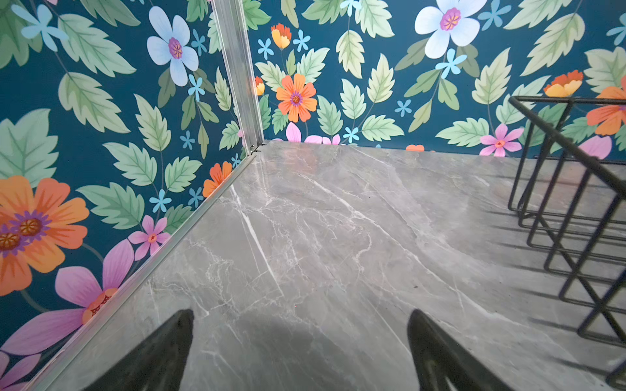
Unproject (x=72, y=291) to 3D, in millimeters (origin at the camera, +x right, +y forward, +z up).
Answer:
(-250, 239, -96)

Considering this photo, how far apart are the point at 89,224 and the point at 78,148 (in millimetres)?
79

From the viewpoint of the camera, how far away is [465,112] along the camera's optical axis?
37.4cm

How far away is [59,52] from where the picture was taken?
21.0 cm

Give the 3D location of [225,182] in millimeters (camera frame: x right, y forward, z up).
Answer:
(-133, 389, 25)

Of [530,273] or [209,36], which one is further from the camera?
[209,36]

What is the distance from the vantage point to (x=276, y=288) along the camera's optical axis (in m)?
0.213

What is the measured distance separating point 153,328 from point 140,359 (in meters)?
0.163

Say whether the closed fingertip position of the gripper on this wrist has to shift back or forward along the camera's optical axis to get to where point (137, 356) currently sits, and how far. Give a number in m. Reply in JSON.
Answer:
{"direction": "back", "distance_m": 0.026}

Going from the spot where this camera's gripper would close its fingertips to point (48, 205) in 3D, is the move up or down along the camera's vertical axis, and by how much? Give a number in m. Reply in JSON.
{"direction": "up", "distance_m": 0.044}

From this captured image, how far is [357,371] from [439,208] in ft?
0.688

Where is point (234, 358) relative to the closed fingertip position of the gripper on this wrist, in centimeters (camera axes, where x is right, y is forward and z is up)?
(-5.1, 7.7, -6.7)

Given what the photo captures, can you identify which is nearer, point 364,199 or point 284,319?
point 284,319

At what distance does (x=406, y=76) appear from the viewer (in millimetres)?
372

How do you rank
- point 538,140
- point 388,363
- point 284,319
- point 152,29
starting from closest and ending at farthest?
point 388,363 < point 284,319 < point 152,29 < point 538,140

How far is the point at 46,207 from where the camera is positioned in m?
0.213

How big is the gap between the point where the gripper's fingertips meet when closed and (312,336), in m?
0.101

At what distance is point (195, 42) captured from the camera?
0.354m

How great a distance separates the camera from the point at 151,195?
0.317m

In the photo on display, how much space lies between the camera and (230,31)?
0.396 m

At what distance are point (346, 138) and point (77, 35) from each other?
405 millimetres

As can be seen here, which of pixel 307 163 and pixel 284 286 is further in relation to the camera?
pixel 307 163

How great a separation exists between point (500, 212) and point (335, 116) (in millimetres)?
302

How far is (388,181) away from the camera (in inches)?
13.05

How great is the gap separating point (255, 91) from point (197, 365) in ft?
1.474

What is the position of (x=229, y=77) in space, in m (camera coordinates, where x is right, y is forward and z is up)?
(-0.141, 0.436, 0.225)

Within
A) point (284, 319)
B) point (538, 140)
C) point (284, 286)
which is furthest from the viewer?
point (538, 140)
